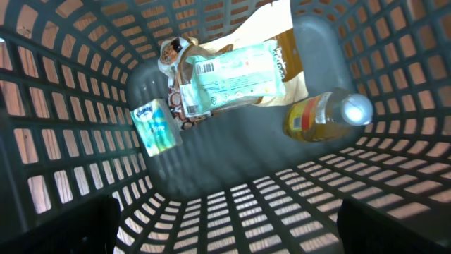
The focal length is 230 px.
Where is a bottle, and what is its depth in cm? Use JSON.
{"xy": [321, 117], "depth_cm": 24.7}
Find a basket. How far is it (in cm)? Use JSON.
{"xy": [80, 75], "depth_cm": 25.1}
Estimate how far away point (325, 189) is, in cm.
25.2
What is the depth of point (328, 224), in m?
0.189
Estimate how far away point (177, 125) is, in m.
0.361
